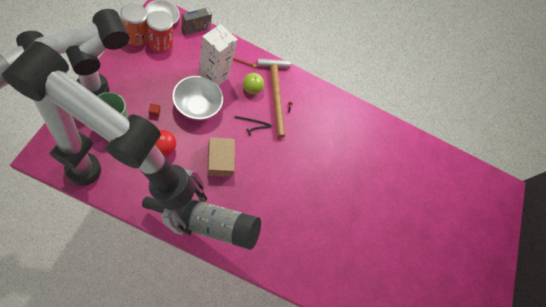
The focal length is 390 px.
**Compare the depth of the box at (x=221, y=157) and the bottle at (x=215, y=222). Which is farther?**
The box

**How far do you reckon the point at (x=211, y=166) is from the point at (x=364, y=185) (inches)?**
18.7 inches

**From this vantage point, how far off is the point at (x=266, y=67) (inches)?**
50.8 inches

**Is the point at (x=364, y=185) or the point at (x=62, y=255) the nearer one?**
The point at (x=364, y=185)

